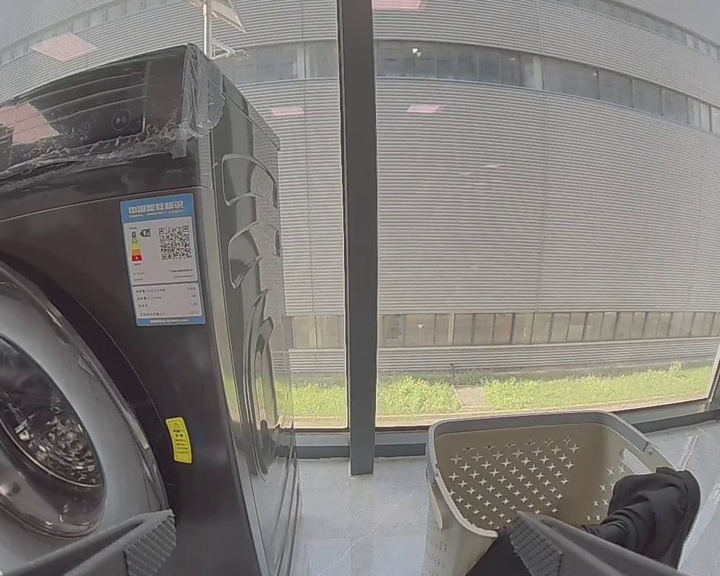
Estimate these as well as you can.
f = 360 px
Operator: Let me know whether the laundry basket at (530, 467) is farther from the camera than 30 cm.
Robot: yes
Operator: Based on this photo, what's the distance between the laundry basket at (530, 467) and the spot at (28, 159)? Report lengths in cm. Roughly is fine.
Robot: about 84 cm
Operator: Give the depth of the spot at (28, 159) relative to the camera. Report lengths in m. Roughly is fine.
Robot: about 0.24 m
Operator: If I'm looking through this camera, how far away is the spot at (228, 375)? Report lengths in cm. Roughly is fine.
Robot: about 32 cm
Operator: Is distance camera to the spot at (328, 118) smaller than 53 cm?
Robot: no
